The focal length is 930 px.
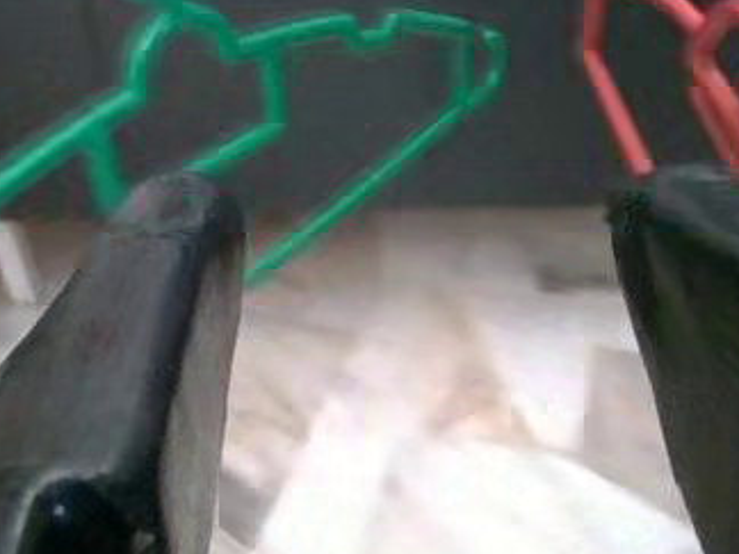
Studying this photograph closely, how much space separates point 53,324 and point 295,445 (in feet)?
3.534

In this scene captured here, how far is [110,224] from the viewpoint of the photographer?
0.080 metres

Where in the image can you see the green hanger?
(101, 167)

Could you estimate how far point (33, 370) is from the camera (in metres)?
0.064

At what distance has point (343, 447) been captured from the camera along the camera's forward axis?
1.119 metres

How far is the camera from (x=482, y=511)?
1.046 metres

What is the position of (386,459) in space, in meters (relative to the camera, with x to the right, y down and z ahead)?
(0.018, 0.213, 1.106)

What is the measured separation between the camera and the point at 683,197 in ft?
0.286

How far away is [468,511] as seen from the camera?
104.7cm

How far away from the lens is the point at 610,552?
1.005m

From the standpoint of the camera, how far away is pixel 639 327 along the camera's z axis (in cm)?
10.0

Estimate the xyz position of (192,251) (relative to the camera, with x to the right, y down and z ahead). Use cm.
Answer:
(-1.5, -0.2, 7.5)
